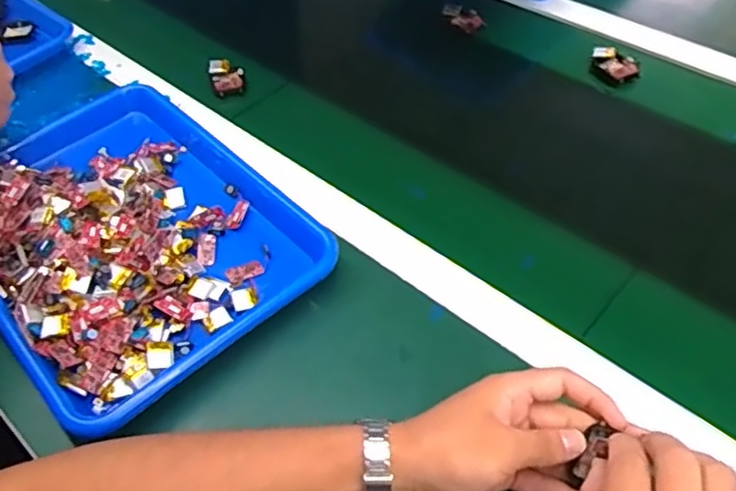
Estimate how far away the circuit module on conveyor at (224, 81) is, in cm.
74.6
